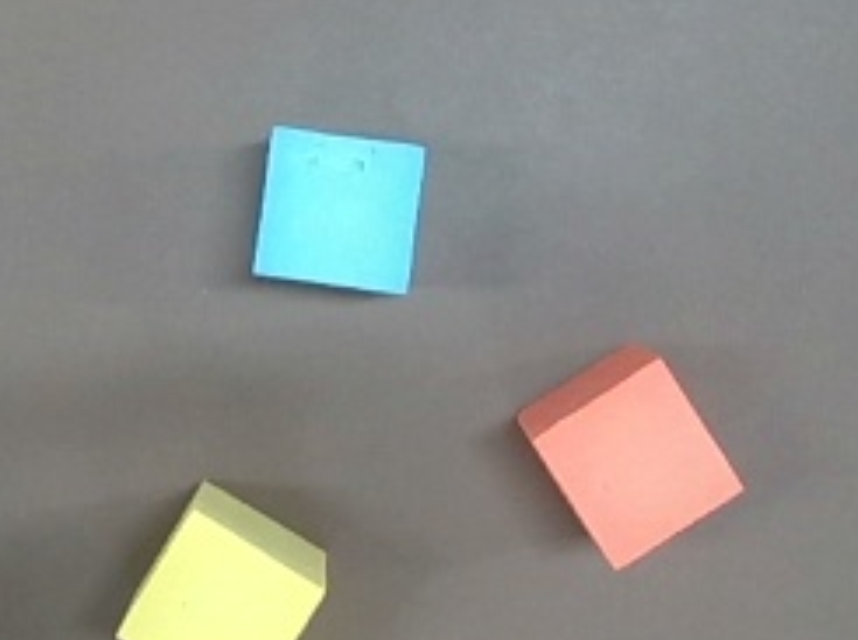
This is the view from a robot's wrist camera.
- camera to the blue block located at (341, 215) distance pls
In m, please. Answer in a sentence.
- Looking through the camera, the blue block located at (341, 215) is about 0.532 metres away.
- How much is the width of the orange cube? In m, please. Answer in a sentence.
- The breadth of the orange cube is about 0.062 metres.
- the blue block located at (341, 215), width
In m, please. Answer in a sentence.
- Width-wise, the blue block located at (341, 215) comes in at 0.063 metres.
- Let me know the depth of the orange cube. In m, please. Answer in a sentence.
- The estimated depth of the orange cube from the camera is 0.536 metres.
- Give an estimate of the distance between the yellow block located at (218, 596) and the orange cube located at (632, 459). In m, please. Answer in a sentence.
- The Euclidean distance from the yellow block located at (218, 596) to the orange cube measures 0.172 metres.
